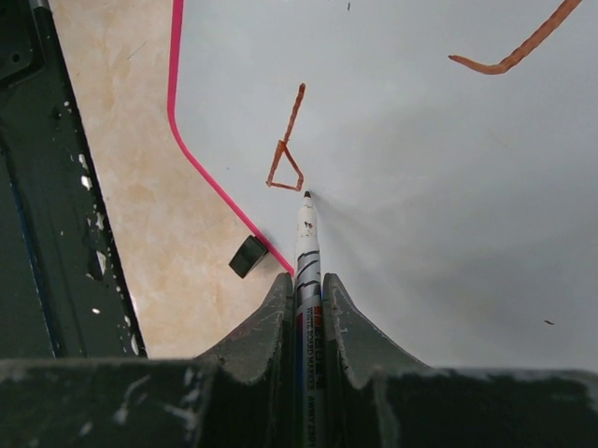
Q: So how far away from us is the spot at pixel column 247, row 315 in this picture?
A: Along the camera's viewing axis, the spot at pixel column 247, row 315 is 0.276 meters out.
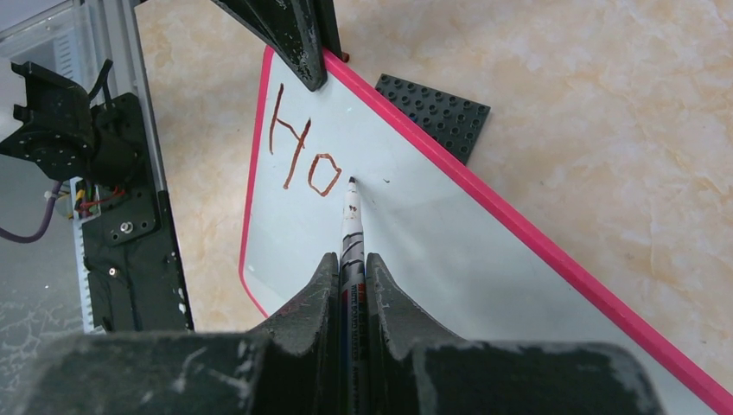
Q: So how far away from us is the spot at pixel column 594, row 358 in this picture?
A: Along the camera's viewing axis, the spot at pixel column 594, row 358 is 0.033 meters out.
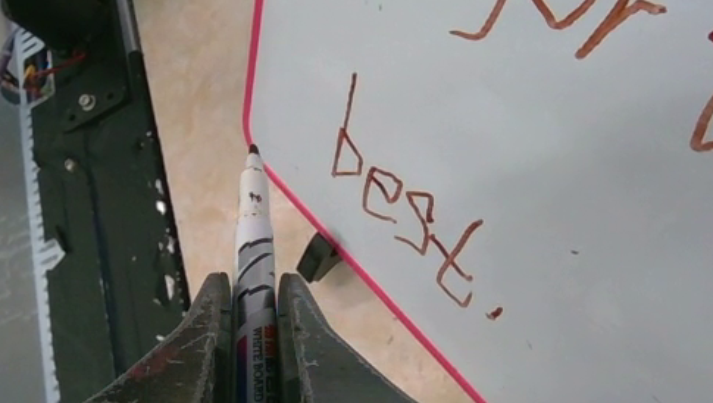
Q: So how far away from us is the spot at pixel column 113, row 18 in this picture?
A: Along the camera's viewing axis, the spot at pixel column 113, row 18 is 0.522 meters out.
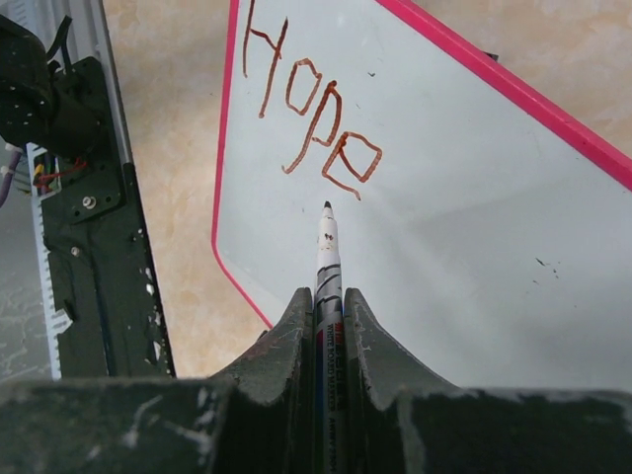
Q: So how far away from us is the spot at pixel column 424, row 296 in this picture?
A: Along the camera's viewing axis, the spot at pixel column 424, row 296 is 0.217 meters out.
